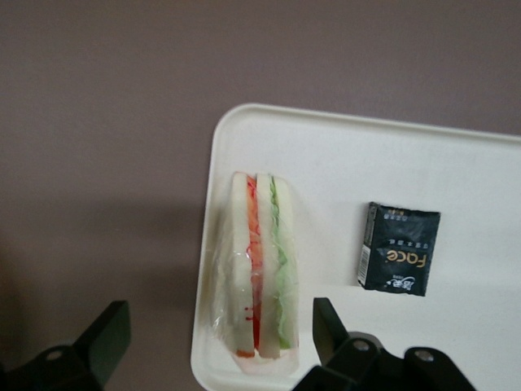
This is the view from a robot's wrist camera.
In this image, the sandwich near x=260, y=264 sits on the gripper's right.
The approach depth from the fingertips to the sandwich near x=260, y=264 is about 5.2 cm.
